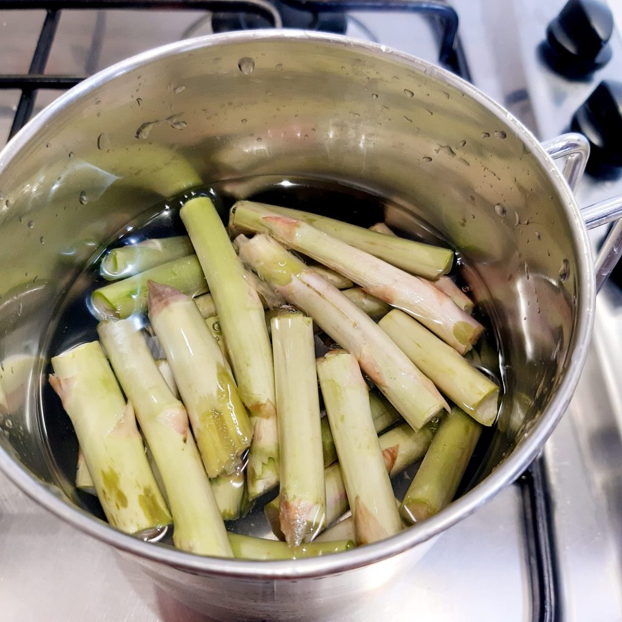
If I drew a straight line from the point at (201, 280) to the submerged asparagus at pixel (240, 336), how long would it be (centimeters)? 3 centimeters
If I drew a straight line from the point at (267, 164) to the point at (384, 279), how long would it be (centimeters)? 5 centimeters
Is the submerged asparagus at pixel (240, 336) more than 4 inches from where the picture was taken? yes
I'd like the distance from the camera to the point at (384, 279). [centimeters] Around 23 centimeters.
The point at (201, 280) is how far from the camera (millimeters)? That's 239 millimeters.
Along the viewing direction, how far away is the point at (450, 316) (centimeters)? It's roughly 23 centimeters from the lens.
